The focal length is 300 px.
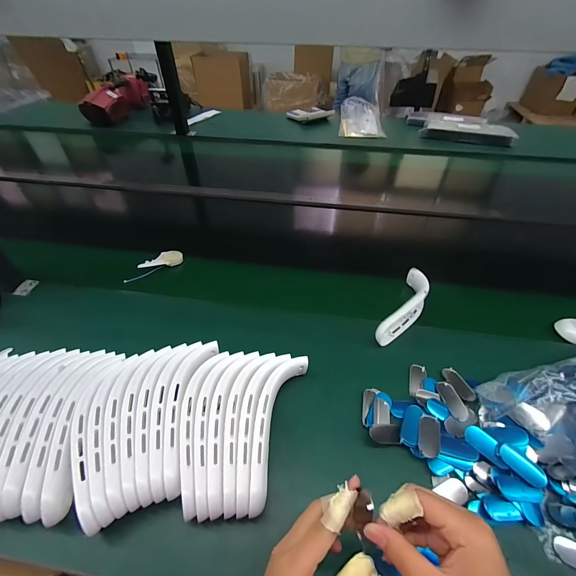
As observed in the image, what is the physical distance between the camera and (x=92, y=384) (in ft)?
1.350

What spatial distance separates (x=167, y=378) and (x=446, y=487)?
392 mm

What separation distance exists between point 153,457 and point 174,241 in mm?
1238

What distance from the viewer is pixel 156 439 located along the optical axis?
1.179 feet

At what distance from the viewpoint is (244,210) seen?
173.7 cm

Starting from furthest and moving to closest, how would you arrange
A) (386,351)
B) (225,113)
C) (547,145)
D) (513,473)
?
(547,145)
(225,113)
(386,351)
(513,473)

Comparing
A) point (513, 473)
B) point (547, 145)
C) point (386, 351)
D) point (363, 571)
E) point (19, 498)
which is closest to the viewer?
point (363, 571)

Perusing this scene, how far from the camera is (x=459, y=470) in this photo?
376 millimetres

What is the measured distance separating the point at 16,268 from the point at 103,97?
3.118 feet

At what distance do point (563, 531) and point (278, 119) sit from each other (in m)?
1.427

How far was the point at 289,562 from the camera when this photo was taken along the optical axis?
21.5 centimetres

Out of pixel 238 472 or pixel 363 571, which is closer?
pixel 363 571

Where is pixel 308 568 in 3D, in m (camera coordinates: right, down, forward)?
(0.015, 0.201, 0.214)

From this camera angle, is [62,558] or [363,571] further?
[62,558]

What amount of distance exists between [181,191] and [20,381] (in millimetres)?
1013

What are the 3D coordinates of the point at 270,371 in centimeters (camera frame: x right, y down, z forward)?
(-2.5, 12.1, 43.0)

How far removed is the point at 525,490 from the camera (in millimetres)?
355

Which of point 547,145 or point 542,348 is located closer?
point 542,348

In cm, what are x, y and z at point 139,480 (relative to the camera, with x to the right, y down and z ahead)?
(-16.4, 21.2, 32.8)

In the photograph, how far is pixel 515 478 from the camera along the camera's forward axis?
14.19 inches

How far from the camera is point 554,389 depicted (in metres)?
0.392

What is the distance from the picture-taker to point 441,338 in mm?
669

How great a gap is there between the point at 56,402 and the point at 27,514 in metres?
0.122
